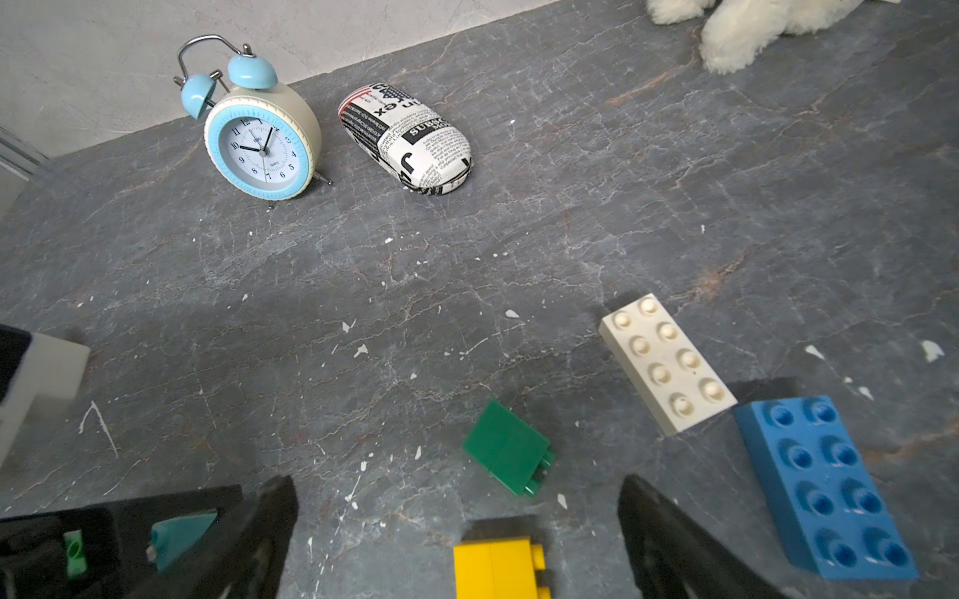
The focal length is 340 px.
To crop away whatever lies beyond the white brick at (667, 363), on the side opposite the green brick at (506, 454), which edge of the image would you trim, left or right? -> Right
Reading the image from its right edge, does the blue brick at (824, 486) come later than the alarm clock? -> No
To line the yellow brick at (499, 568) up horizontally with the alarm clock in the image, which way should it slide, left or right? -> Left
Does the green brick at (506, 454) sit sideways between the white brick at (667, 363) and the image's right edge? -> No
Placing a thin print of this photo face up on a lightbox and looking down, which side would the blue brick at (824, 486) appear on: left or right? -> Right
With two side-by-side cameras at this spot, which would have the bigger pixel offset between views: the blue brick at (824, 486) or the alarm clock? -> The blue brick
